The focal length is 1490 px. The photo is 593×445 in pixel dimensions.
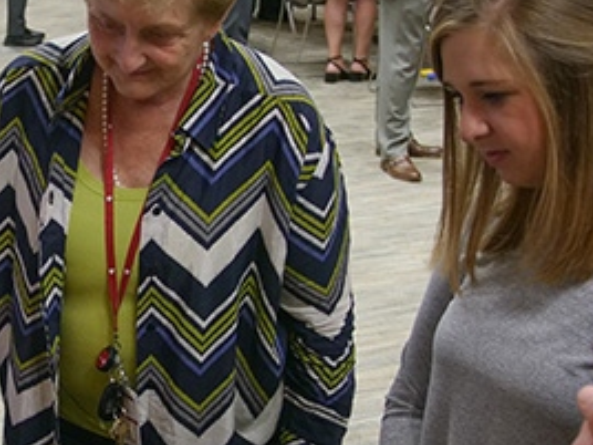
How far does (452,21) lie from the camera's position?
5.86 ft

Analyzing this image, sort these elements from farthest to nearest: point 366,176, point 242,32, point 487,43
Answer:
point 242,32 > point 366,176 > point 487,43

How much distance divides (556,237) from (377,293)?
3.52 metres

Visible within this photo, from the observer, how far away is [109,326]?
1.97 metres

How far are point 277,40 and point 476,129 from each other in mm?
8240

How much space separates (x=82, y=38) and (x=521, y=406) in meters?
0.78

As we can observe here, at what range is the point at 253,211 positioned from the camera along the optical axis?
1.94 m

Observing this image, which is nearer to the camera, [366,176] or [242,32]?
[366,176]

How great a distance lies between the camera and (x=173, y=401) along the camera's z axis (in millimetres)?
1941

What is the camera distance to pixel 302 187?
196 centimetres

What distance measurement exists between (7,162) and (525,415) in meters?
0.76

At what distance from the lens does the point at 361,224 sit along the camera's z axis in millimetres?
5991

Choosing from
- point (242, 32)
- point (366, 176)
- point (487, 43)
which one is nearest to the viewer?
point (487, 43)

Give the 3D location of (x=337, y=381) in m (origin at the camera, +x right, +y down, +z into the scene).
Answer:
(0.05, 0.22, 2.03)

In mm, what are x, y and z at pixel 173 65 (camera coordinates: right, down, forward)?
(-159, -203, 1919)

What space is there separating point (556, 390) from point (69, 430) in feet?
2.35

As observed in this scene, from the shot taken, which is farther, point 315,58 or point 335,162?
point 315,58

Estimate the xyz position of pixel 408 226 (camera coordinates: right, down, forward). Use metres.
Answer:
(0.44, 0.02, 5.98)

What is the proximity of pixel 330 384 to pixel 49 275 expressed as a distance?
0.41 meters

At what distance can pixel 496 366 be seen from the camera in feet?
5.70

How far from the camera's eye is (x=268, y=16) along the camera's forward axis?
1075 centimetres

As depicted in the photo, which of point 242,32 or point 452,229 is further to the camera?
point 242,32

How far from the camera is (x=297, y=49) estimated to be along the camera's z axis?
972 centimetres
